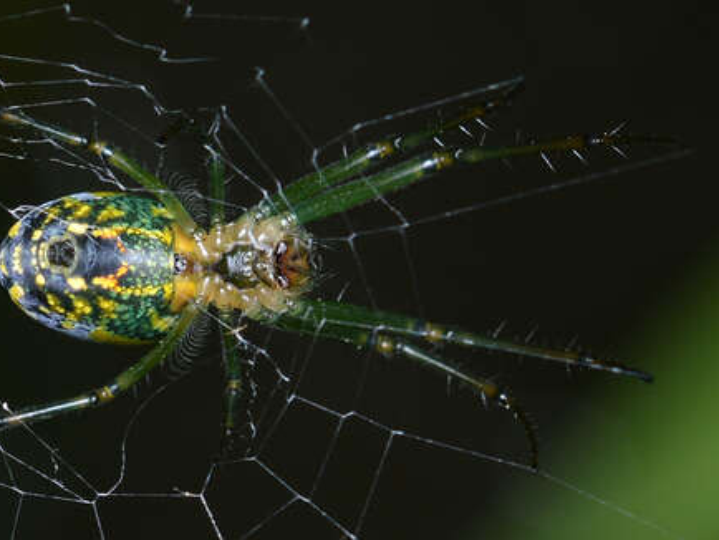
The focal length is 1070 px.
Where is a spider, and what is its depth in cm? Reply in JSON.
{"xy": [242, 260], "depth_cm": 2.4}
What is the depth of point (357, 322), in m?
0.022
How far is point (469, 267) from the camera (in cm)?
2.8
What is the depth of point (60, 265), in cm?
2.1
